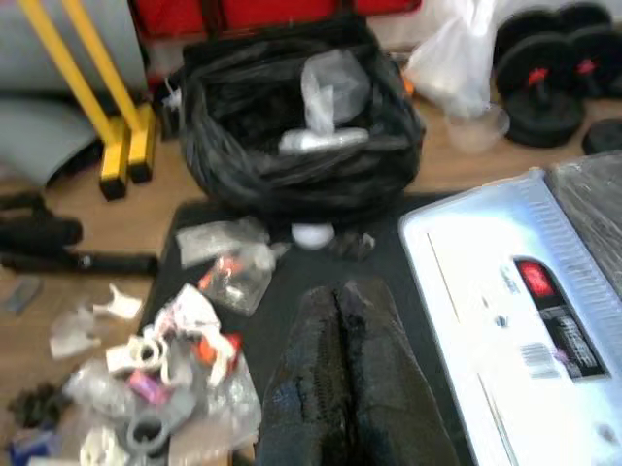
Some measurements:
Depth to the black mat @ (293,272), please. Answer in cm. 89.8 centimetres, roughly.
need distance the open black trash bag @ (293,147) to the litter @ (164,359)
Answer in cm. I get 52.4 centimetres.
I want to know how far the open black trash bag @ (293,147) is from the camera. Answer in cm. 91.4 centimetres or so.
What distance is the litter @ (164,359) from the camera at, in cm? Around 74.5 centimetres.
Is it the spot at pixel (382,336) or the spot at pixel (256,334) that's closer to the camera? Looks like the spot at pixel (382,336).
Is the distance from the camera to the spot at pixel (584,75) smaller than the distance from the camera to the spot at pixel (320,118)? no
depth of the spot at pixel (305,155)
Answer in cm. Looks like 82.7 centimetres.
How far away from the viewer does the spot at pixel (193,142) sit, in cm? Looks like 82.4 centimetres.
